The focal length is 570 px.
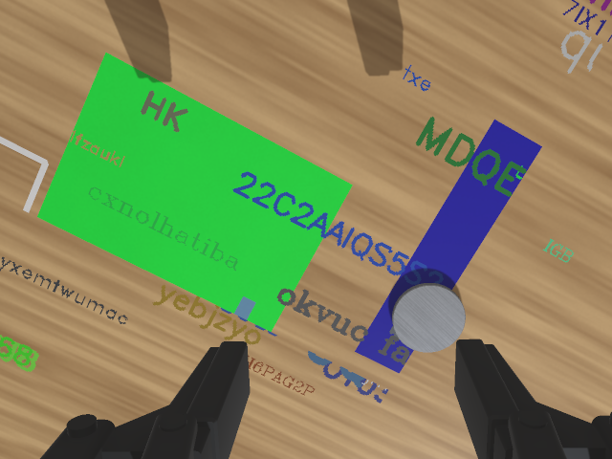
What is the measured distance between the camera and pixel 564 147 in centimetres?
14.2

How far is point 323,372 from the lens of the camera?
0.536 feet

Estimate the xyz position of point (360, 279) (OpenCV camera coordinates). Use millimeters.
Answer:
(15, 14, 155)

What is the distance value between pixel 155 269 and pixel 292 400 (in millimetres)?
54

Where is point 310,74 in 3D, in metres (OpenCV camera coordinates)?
(0.001, -0.039, 0.142)

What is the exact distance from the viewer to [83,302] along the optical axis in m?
0.162

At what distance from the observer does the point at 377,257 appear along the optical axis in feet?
0.503

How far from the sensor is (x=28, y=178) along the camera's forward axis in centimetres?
15.4

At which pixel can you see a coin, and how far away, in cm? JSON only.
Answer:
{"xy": [428, 317], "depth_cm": 15.5}

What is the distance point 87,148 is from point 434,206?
0.091 m

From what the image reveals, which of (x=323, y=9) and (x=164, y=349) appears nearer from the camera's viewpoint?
(x=323, y=9)

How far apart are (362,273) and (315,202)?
2.4cm

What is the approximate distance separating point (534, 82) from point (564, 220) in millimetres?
37

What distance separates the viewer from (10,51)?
146mm

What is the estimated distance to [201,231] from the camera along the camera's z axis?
0.508 feet

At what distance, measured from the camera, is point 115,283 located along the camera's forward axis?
160 millimetres
